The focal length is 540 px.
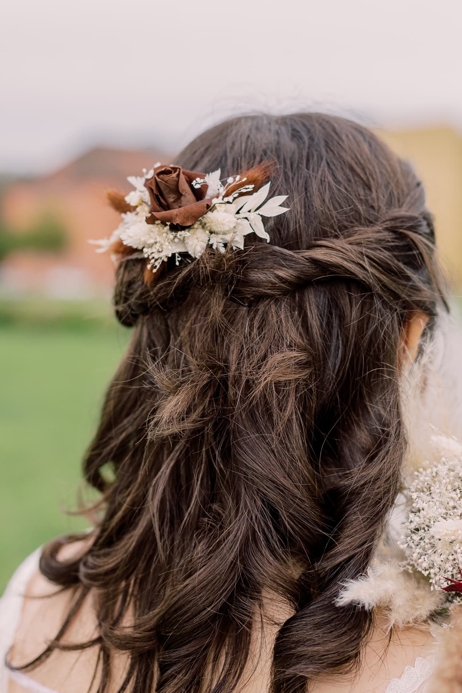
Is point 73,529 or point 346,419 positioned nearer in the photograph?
point 346,419

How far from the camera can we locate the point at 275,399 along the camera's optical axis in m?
0.96

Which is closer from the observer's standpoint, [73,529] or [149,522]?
[149,522]

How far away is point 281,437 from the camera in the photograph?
0.95 m

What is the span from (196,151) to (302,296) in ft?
1.30

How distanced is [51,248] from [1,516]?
11964 mm

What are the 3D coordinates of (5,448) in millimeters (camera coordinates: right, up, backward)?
(-1940, -882, -4636)

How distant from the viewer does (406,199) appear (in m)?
1.09

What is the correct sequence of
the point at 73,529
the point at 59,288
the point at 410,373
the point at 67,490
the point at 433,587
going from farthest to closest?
the point at 59,288, the point at 67,490, the point at 73,529, the point at 410,373, the point at 433,587

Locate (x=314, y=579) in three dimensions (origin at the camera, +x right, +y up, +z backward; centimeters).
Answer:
(14, -40, -92)

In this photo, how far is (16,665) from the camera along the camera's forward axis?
108cm

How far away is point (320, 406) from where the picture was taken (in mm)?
1010

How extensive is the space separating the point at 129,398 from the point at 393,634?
2.21 feet

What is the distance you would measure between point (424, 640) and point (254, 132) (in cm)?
96

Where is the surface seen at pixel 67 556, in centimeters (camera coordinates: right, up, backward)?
(-38, -49, -126)

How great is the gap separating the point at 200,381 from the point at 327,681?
52cm

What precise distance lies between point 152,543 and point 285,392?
0.41 meters

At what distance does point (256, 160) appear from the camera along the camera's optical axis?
103 centimetres

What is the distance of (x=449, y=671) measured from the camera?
0.58 metres

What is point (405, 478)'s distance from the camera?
0.96 m

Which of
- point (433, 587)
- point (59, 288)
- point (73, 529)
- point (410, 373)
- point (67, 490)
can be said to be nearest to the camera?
point (433, 587)

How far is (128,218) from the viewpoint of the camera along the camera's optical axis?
3.58ft

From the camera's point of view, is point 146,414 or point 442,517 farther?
point 146,414
